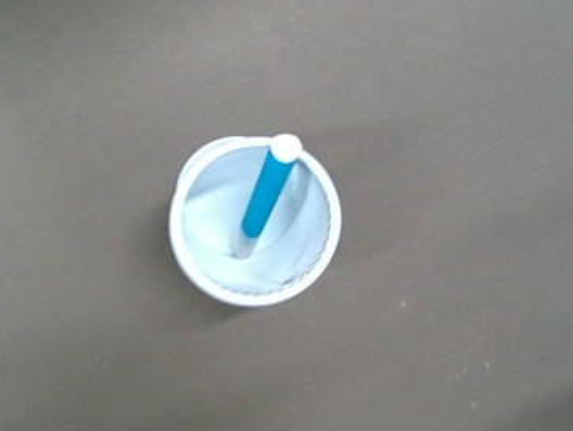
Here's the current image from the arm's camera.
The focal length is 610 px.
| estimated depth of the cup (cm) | 35.1 |
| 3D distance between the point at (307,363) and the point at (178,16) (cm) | 25.3 |
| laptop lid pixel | Not in frame. |
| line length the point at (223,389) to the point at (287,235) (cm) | 12.4 |
